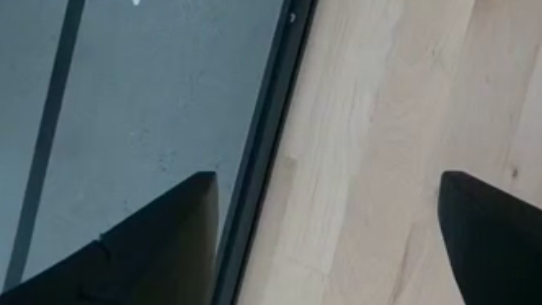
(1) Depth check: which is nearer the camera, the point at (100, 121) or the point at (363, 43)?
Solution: point at (363, 43)
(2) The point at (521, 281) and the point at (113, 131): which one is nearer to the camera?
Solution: point at (521, 281)
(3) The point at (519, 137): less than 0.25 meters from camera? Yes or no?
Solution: no
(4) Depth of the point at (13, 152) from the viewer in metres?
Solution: 1.74
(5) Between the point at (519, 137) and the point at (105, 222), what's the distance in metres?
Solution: 1.41
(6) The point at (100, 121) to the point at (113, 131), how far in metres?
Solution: 0.06
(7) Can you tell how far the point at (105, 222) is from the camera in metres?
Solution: 1.58
